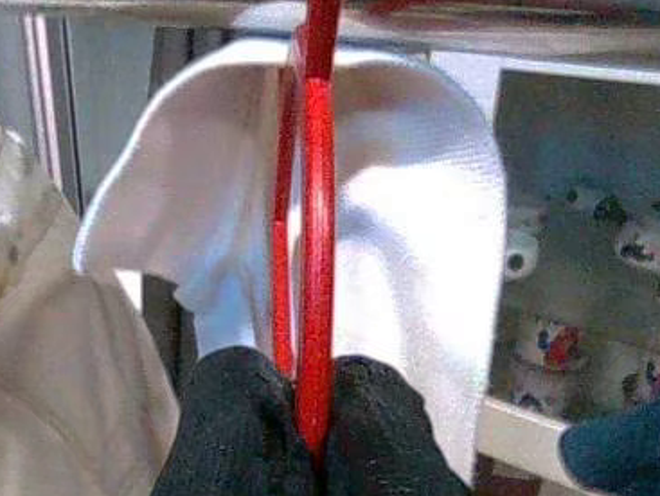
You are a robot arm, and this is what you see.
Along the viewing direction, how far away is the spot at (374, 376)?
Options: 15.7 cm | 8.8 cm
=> 8.8 cm
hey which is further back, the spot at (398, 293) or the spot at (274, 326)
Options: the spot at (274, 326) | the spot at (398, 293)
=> the spot at (398, 293)
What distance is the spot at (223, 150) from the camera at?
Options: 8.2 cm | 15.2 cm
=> 15.2 cm
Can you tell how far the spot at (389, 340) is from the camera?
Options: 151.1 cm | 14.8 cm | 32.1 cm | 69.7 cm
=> 14.8 cm
